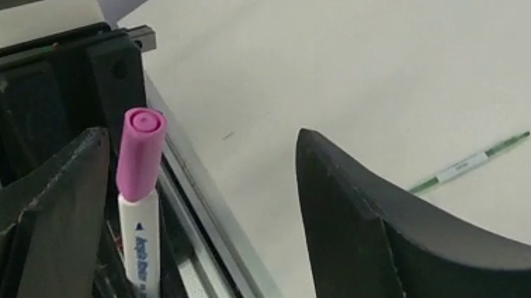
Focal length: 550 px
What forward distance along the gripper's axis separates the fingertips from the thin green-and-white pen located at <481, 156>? Looks like 18.2 cm.
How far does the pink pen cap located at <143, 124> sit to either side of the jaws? Just about 1.7 cm left.
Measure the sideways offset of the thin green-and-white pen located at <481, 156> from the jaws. Probably 25.4 cm right.
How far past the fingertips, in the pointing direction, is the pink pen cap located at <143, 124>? Estimated 0.9 cm.
